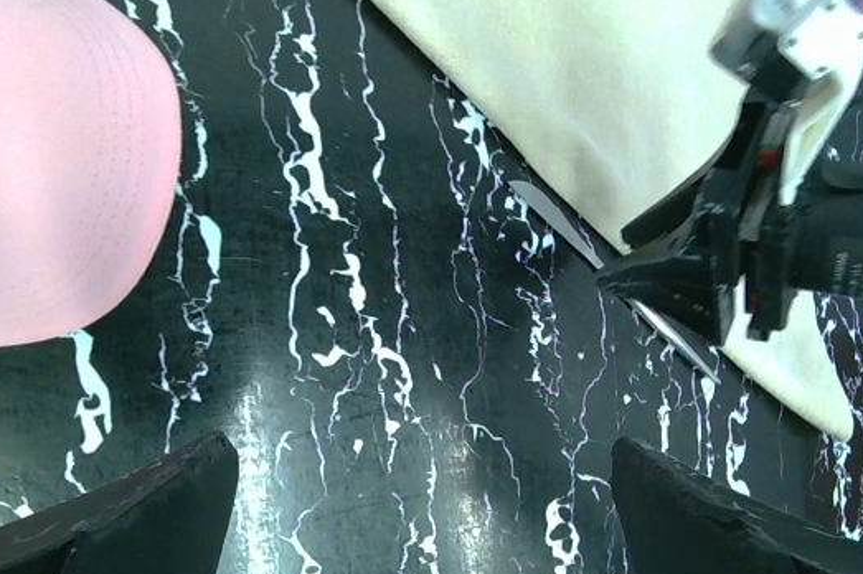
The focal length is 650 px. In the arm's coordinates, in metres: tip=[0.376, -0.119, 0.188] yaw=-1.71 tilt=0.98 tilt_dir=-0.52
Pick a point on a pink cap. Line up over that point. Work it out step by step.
Pink cap: at (43, 109)
Going straight down, the gripper lands at: (247, 409)
Offset right in the image ≈ -0.084 m
Offset up in the image ≈ 0.106 m
Image right, in the arm's axes = (cos(yaw), sin(yaw)) = (cos(-1.71), sin(-1.71)) = (-0.139, -0.990)
Image up, in the arm's axes = (-sin(yaw), cos(yaw)) = (0.990, -0.139)
Move = offset right · image right + offset up · image up = -0.084 · (-0.139, -0.990) + 0.106 · (0.990, -0.139) = (0.117, 0.068) m
Goal = tip + move = (0.376, -0.119) + (0.117, 0.068) = (0.493, -0.051) m
Length of the move = √(0.117² + 0.068²) = 0.135 m
Lined up to begin with (within 0.02 m)? 0.135 ≥ 0.02, so no
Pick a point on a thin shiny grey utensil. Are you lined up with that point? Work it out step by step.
Thin shiny grey utensil: at (530, 195)
Going straight down, the gripper lands at: (247, 409)
Offset right in the image ≈ 0.160 m
Offset up in the image ≈ 0.124 m
Image right, in the arm's axes = (cos(yaw), sin(yaw)) = (cos(-1.71), sin(-1.71)) = (-0.139, -0.990)
Image up, in the arm's axes = (-sin(yaw), cos(yaw)) = (0.990, -0.139)
Move = offset right · image right + offset up · image up = 0.160 · (-0.139, -0.990) + 0.124 · (0.990, -0.139) = (0.101, -0.176) m
Goal = tip + move = (0.376, -0.119) + (0.101, -0.176) = (0.477, -0.295) m
Length of the move = √(0.101² + (-0.176)²) = 0.203 m
Lined up (within 0.02 m)? 0.203 ≥ 0.02, so no
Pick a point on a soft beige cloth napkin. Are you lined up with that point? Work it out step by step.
Soft beige cloth napkin: at (586, 60)
Going straight down, the gripper lands at: (247, 409)
Offset right in the image ≈ 0.199 m
Offset up in the image ≈ 0.214 m
Image right, in the arm's axes = (cos(yaw), sin(yaw)) = (cos(-1.71), sin(-1.71)) = (-0.139, -0.990)
Image up, in the arm's axes = (-sin(yaw), cos(yaw)) = (0.990, -0.139)
Move = offset right · image right + offset up · image up = 0.199 · (-0.139, -0.990) + 0.214 · (0.990, -0.139) = (0.184, -0.227) m
Goal = tip + move = (0.376, -0.119) + (0.184, -0.227) = (0.560, -0.346) m
Length of the move = √(0.184² + (-0.227)²) = 0.292 m
Lined up (within 0.02 m)? 0.292 ≥ 0.02, so no
